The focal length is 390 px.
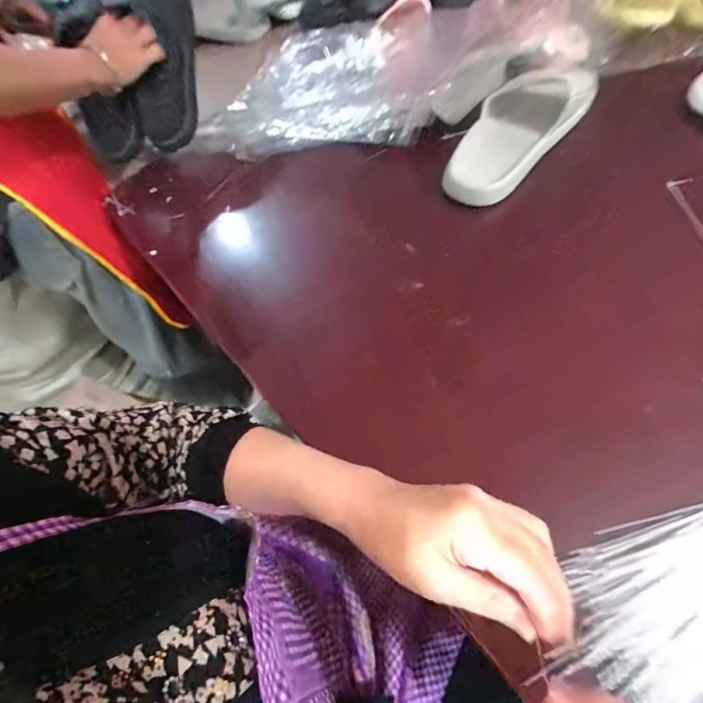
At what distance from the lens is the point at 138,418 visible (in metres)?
0.32

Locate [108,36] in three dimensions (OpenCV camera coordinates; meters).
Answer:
(-0.332, -0.431, 0.531)

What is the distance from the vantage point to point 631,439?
0.34 meters

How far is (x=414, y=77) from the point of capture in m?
0.61

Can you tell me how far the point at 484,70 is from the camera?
46.3cm

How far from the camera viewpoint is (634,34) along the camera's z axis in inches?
21.00

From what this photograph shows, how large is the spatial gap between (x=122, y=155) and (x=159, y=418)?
1.817 ft

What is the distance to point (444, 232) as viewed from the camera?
1.791 feet

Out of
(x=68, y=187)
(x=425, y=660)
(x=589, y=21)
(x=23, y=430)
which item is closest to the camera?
(x=23, y=430)

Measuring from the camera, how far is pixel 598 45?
1.751 feet

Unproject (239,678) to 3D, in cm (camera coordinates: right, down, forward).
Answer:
(-5.8, 17.1, 20.2)

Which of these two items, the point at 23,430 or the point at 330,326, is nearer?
the point at 23,430

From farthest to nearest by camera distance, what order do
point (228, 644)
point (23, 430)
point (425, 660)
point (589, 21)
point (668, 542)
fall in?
point (589, 21)
point (425, 660)
point (668, 542)
point (23, 430)
point (228, 644)

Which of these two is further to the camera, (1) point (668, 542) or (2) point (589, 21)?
(2) point (589, 21)

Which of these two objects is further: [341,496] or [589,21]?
[589,21]

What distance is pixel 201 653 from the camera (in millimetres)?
201

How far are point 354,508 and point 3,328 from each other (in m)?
1.08

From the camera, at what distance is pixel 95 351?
1034mm

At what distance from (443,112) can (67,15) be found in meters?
0.55

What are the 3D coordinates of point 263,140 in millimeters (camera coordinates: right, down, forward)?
(-126, -303, 557)

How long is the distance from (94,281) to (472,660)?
0.80 m

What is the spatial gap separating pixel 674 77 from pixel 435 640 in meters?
0.74

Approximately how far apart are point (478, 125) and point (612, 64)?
246 mm
